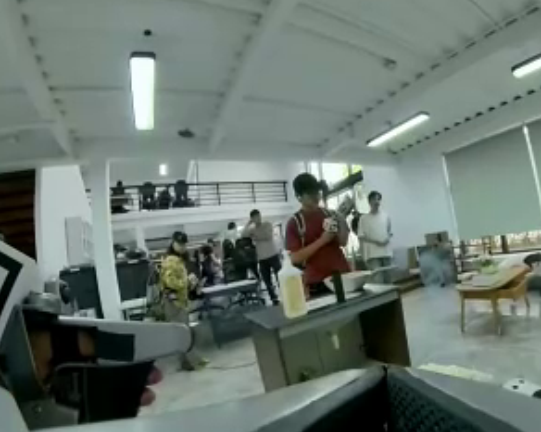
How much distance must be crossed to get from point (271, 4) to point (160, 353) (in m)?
2.355

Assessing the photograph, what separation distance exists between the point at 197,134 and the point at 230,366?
3011mm

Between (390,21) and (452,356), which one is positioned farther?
(390,21)

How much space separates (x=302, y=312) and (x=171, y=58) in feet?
8.206

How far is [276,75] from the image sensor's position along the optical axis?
2907mm

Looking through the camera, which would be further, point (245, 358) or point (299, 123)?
point (299, 123)

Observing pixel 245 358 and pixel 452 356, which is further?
pixel 245 358

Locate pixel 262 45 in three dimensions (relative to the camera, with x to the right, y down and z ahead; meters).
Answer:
(-0.143, -1.310, 2.125)

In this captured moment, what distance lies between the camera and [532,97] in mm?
2719

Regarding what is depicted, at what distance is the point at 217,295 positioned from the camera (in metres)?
3.902

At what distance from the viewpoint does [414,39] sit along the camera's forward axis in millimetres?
2209

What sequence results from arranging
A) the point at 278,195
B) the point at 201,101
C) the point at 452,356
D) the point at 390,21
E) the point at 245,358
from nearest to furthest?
the point at 452,356, the point at 390,21, the point at 245,358, the point at 201,101, the point at 278,195

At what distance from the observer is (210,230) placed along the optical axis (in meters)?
5.616

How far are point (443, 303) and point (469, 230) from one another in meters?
1.790

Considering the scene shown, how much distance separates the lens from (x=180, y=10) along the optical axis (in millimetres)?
2004

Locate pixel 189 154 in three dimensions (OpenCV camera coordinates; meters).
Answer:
(-1.148, -0.844, 4.188)

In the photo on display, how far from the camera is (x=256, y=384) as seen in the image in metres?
2.225

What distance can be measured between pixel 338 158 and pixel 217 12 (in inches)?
127.92

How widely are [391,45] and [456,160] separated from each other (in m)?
2.871

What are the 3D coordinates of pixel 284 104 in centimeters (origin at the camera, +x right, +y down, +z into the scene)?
(11.5, -138.6, 353.3)

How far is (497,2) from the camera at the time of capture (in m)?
1.524

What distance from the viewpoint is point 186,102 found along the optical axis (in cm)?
333.1

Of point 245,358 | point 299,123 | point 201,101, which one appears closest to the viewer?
point 245,358
